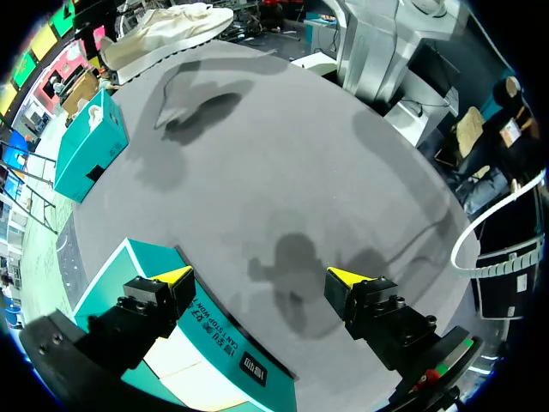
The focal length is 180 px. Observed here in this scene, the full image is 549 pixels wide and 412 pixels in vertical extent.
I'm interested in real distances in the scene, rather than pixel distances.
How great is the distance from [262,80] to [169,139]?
1.072 ft

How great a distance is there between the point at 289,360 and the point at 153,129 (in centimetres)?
67.8

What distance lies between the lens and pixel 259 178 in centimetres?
36.1

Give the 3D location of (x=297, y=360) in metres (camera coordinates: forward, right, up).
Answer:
(0.248, 0.054, -0.292)

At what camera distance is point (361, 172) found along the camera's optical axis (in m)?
0.35

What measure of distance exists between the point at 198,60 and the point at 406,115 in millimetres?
1058

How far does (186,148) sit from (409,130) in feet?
3.15

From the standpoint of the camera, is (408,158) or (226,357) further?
(408,158)

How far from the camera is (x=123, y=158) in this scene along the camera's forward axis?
41.4 cm

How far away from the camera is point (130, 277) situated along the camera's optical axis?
6.97 inches

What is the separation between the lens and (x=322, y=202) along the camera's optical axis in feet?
1.11

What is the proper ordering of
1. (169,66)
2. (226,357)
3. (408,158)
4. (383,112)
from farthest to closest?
(383,112)
(169,66)
(408,158)
(226,357)

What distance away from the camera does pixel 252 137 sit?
0.39m

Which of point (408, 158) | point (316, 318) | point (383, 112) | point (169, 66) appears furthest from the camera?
point (383, 112)

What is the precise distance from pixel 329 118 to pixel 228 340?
50.9 cm

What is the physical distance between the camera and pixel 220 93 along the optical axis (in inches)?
17.92

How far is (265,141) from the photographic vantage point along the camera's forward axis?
1.274ft

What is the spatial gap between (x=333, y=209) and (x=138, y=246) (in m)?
0.34

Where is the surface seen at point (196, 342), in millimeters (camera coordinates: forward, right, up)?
(161, -87, -165)

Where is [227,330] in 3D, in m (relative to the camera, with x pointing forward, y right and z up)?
(0.243, -0.068, -0.205)

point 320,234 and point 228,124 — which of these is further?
point 228,124

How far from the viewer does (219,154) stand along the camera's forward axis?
0.39m

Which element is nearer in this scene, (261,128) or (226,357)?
(226,357)
